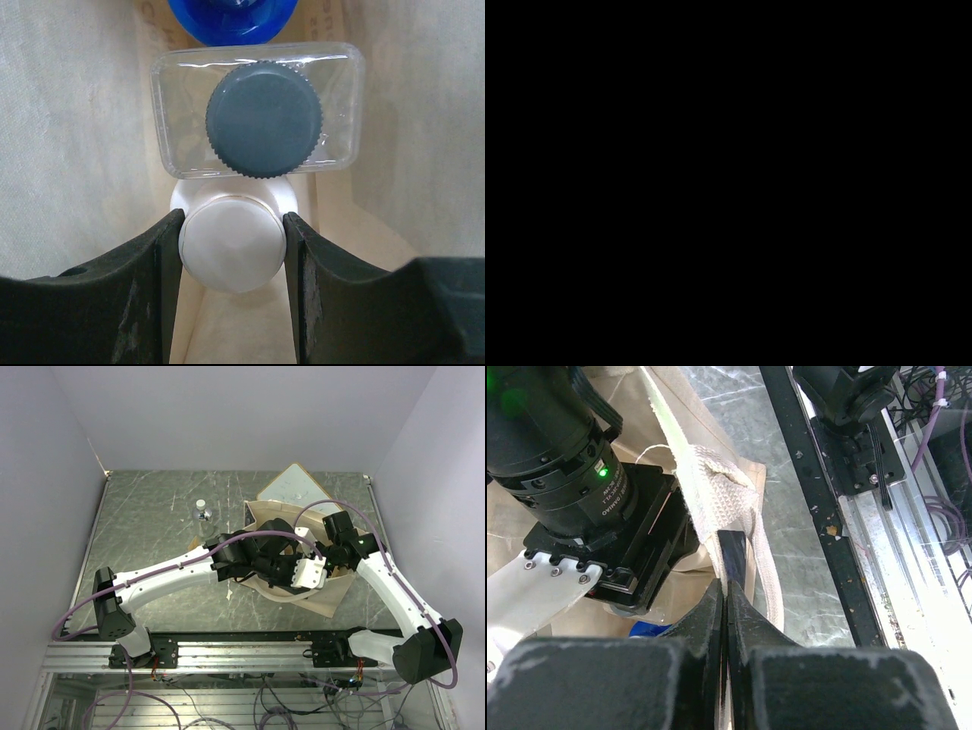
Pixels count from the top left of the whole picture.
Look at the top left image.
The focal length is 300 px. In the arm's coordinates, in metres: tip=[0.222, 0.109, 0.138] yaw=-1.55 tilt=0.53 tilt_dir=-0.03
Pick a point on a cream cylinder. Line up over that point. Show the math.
Cream cylinder: at (234, 227)
Where the gripper would land: (242, 213)
Error right in the image ≈ -0.004 m
Error up in the image ≈ 0.005 m (as if seen from straight overhead; perspective puts the point's pixel below the landing spot)
Image right, in the arm's axes = (cos(yaw), sin(yaw)) = (cos(-1.55), sin(-1.55)) = (0.021, -1.000)
Image up, in the arm's axes = (-sin(yaw), cos(yaw)) = (1.000, 0.021)
Move = error right × image right + error up × image up = -0.004 × (0.021, -1.000) + 0.005 × (1.000, 0.021) = (0.005, 0.004) m
Goal = tip + move = (0.222, 0.109) + (0.005, 0.004) = (0.227, 0.113) m
Length of the move = √(0.005² + 0.004²) = 0.006 m
Lined up before the move (within 0.02 m)? 0.006 < 0.02, so yes
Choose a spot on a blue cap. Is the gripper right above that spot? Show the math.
Blue cap: at (231, 15)
Where the gripper would land: (242, 213)
Error right in the image ≈ -0.003 m
Error up in the image ≈ 0.086 m
Image right, in the arm's axes = (cos(yaw), sin(yaw)) = (cos(-1.55), sin(-1.55)) = (0.021, -1.000)
Image up, in the arm's axes = (-sin(yaw), cos(yaw)) = (1.000, 0.021)
Move = error right × image right + error up × image up = -0.003 × (0.021, -1.000) + 0.086 × (1.000, 0.021) = (0.086, 0.005) m
Goal = tip + move = (0.222, 0.109) + (0.086, 0.005) = (0.308, 0.114) m
Length of the move = √(0.086² + 0.005²) = 0.086 m
Lined up (within 0.02 m)? 0.086 ≥ 0.02, so no
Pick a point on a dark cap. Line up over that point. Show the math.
Dark cap: at (258, 114)
Where the gripper would land: (242, 213)
Error right in the image ≈ 0.004 m
Error up in the image ≈ 0.055 m
Image right, in the arm's axes = (cos(yaw), sin(yaw)) = (cos(-1.55), sin(-1.55)) = (0.021, -1.000)
Image up, in the arm's axes = (-sin(yaw), cos(yaw)) = (1.000, 0.021)
Move = error right × image right + error up × image up = 0.004 × (0.021, -1.000) + 0.055 × (1.000, 0.021) = (0.055, -0.003) m
Goal = tip + move = (0.222, 0.109) + (0.055, -0.003) = (0.277, 0.106) m
Length of the move = √(0.055² + (-0.003)²) = 0.055 m
Lined up before the move (within 0.02 m)? 0.055 ≥ 0.02, so no
